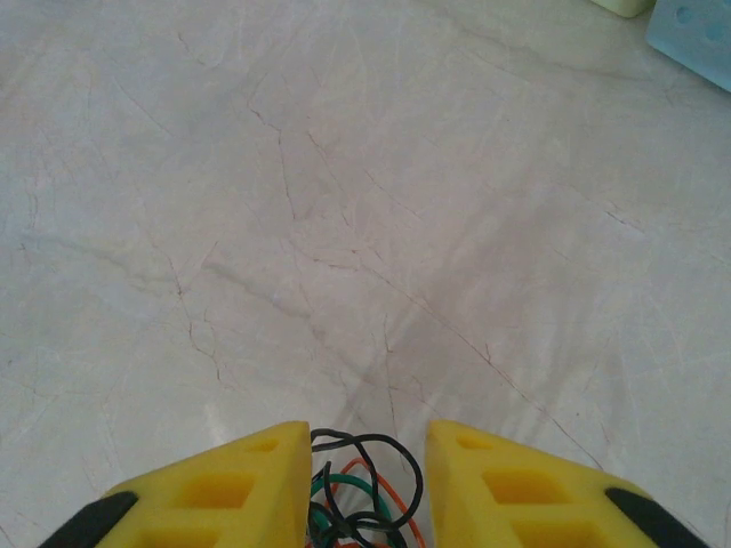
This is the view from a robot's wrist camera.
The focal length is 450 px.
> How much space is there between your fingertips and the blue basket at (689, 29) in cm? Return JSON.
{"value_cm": 21.5}
